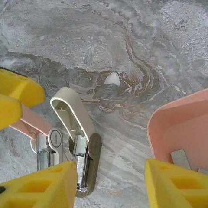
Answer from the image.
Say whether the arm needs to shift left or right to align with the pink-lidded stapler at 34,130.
I'm going with left.
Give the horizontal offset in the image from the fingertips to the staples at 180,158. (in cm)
Something like 6.2 cm right.
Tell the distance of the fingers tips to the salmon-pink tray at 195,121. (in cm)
The fingertips are 10.4 cm from the salmon-pink tray at 195,121.
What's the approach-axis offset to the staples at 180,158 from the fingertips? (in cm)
Still 4.3 cm.
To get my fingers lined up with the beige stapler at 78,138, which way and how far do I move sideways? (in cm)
3.3 cm left, more or less.
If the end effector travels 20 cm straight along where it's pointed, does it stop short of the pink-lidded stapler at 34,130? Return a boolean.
false
